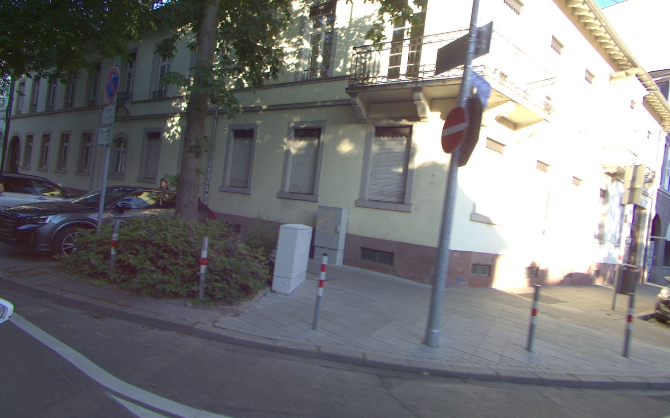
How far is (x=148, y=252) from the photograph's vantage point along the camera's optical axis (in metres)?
5.01

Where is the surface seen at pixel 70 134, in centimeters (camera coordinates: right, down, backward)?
(-1434, -438, -1857)

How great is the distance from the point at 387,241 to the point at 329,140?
324 centimetres

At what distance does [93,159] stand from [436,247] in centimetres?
1651

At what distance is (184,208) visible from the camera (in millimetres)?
5894

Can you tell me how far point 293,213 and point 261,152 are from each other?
2.33m

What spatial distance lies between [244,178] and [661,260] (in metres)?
23.6

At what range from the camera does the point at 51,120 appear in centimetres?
2001

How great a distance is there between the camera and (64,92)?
19278 millimetres

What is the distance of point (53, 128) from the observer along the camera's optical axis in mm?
19879

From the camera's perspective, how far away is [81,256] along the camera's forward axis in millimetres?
5424

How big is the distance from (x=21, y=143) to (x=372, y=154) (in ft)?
82.8

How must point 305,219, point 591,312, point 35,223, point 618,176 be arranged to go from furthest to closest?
point 618,176 → point 305,219 → point 591,312 → point 35,223

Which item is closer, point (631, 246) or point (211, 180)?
point (211, 180)

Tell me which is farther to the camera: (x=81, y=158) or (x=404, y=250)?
(x=81, y=158)

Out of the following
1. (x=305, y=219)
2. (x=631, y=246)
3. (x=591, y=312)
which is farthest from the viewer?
(x=631, y=246)

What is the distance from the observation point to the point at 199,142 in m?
5.94

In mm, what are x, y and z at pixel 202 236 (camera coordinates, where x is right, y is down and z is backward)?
(-2141, 283, -5517)

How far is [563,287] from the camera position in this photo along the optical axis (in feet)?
37.2

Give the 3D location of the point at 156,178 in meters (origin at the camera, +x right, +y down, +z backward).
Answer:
(-7.37, -1.56, -14.08)

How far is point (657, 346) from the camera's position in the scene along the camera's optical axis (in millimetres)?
5864

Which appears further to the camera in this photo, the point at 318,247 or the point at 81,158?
the point at 81,158

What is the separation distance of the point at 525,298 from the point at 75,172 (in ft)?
68.5
